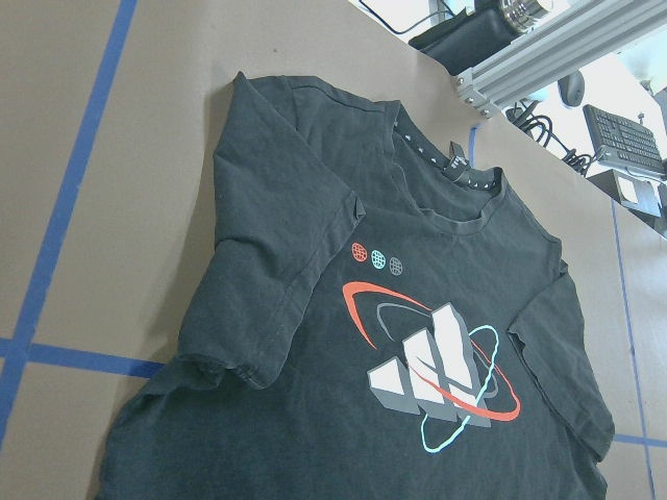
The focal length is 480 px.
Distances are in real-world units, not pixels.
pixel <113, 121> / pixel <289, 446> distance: 25.0 cm.
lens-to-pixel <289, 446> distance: 33.8 cm.
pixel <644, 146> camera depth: 124.7 cm.
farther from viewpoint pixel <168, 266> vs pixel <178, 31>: Pixel <178, 31>.
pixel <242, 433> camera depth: 31.9 cm.
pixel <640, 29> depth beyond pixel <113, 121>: 15.7 cm.
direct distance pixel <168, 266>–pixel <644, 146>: 133.0 cm.
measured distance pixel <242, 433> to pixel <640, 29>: 52.2 cm.
